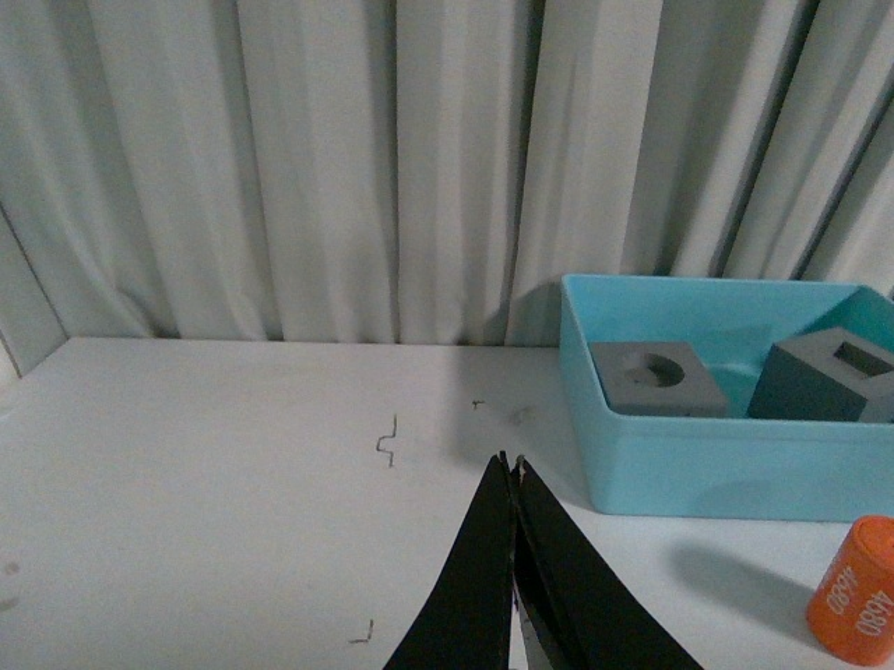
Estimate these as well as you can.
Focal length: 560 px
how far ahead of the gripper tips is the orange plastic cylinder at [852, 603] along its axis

4.9in.

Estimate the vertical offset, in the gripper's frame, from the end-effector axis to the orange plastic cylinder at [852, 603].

Down by 8.7in.

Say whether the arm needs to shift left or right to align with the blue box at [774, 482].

Right.

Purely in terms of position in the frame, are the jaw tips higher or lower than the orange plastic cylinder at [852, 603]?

Higher.

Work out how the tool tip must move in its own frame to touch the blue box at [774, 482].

Right by 9.0in, then down by 8.6in, then forward by 8.6in.

